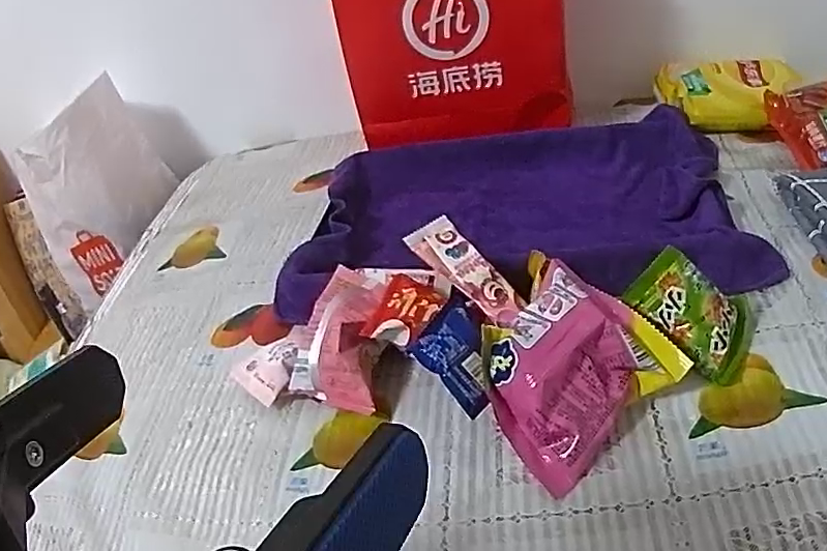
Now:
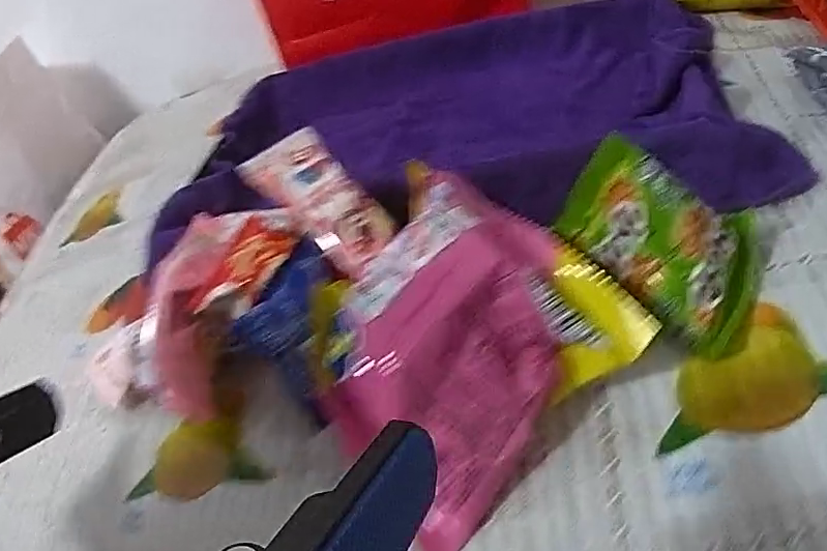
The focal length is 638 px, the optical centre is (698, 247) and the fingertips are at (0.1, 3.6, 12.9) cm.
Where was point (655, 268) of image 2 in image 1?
[688, 328]
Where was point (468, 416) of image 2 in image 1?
[579, 411]
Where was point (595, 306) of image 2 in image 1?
[655, 348]
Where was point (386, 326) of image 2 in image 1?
[534, 354]
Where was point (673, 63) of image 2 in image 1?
[694, 187]
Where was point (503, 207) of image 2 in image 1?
[590, 284]
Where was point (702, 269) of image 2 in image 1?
[717, 330]
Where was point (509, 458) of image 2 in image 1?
[602, 436]
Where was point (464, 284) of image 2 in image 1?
[583, 332]
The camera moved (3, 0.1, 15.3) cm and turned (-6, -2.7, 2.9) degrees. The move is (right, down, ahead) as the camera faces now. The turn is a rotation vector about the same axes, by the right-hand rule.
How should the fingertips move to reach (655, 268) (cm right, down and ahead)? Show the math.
In image 1: (688, 328)
Lens distortion: small
Corrected for the turn = (688, 328) rotated by (6, 2.7, -2.9) degrees = (720, 260)
Disparity in x = 720 - 655 = 65 px
Pixels from centre = 720 - 698 = 22 px
Depth = (focal length × move right - pixels from centre × move ahead) / disparity = (638 × 3 - 22 × 15.3) / 65 = (1914 - 336.6) / 65 = 1577.4 / 65 = 24.3 cm
Right of the camera = (x - centre x) × depth / focal length = (655 - 698) × 24.3 / 638 = -1.6 cm
Down from the camera = (y - centre y) × depth / focal length = (268 - 247) × 24.3 / 638 = 0.8 cm
From the fingertips = (right, down, depth) - fingertips = (-1.6, 0.8, 24.3) - (0.1, 3.6, 12.9) = (-1.7, -2.8, 11.4) cm
Between the fingers? no
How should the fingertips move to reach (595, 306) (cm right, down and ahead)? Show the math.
In image 1: (655, 348)
Lens distortion: small
Corrected for the turn = (655, 348) rotated by (6, 2.7, -2.9) degrees = (689, 282)
Disparity in x = 689 - 595 = 94 px
Pixels from centre = 689 - 698 = -9 px
Depth = (focal length × move right - pixels from centre × move ahead) / disparity = (638 × 3 - (-9) × 15.3) / 94 = (1914 - (-137.7)) / 94 = 2051.7 / 94 = 21.8 cm
Right of the camera = (x - centre x) × depth / focal length = (595 - 698) × 21.8 / 638 = -3.5 cm
Down from the camera = (y - centre y) × depth / focal length = (306 - 247) × 21.8 / 638 = 2.0 cm
From the fingertips = (right, down, depth) - fingertips = (-3.5, 2.0, 21.8) - (0.1, 3.6, 12.9) = (-3.6, -1.6, 8.9) cm
Between the fingers? no
